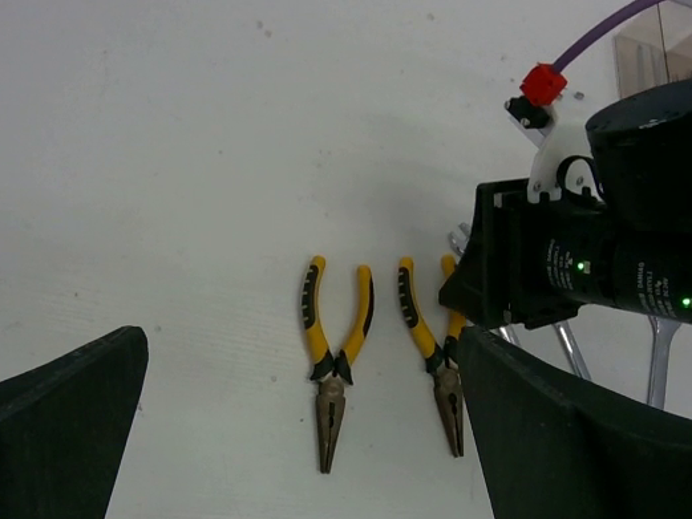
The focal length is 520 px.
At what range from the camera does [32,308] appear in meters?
0.342

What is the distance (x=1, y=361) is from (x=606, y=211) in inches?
15.20

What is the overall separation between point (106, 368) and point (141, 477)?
25.6 centimetres

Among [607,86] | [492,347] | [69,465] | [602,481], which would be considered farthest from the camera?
[607,86]

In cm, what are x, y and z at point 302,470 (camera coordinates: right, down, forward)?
(-3.2, 15.2, 36.5)

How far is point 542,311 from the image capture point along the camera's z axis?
0.336m

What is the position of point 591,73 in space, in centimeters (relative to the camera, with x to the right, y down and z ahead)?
(27.0, -20.4, 58.8)

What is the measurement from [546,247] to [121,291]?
0.287 meters

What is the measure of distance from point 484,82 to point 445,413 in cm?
32.9

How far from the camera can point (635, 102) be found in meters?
0.251

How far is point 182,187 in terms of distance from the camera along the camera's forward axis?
1.314 feet

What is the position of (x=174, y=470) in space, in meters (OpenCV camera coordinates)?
(-0.116, 0.143, 0.340)

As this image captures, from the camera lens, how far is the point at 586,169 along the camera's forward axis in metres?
0.318

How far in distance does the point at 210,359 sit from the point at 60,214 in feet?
0.497

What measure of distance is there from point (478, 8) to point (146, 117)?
1.214 ft

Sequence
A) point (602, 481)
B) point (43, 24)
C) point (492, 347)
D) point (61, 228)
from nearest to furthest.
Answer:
point (602, 481) < point (492, 347) < point (61, 228) < point (43, 24)

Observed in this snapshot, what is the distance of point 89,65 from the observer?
40.7cm

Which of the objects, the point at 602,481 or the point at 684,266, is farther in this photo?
the point at 684,266

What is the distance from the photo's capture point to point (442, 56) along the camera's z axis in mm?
526

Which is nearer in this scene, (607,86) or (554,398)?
(554,398)

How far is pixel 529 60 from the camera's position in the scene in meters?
0.563

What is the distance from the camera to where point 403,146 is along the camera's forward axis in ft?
1.563

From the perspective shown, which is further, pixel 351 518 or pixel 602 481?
pixel 351 518
